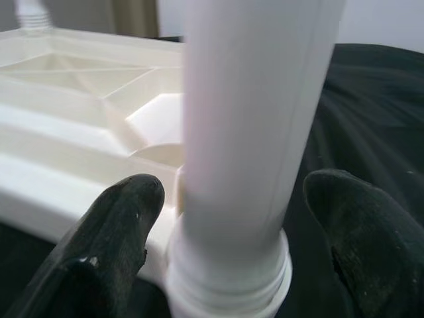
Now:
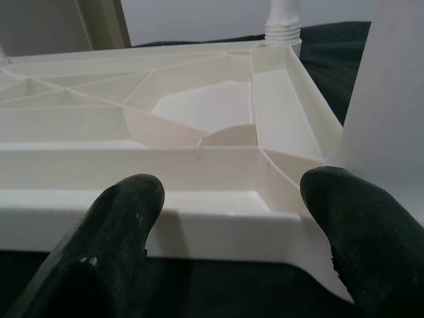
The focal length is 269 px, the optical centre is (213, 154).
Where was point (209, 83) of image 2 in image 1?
hidden
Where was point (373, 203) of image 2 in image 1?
on the gripper
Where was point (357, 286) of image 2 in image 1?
on the gripper
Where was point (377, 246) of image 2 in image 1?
on the gripper
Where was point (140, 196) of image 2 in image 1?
on the gripper
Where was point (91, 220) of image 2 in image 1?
on the gripper
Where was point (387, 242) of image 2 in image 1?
on the gripper
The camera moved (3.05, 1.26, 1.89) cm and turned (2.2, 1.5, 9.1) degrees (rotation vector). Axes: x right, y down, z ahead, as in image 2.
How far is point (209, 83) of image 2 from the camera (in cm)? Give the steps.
Same point in image 1: hidden, so can't triangulate
Estimated depth ≈ 30.5 cm
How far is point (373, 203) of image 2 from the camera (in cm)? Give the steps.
Same point in image 1: it moves with the camera, so can't triangulate
Estimated depth ≈ 6.8 cm
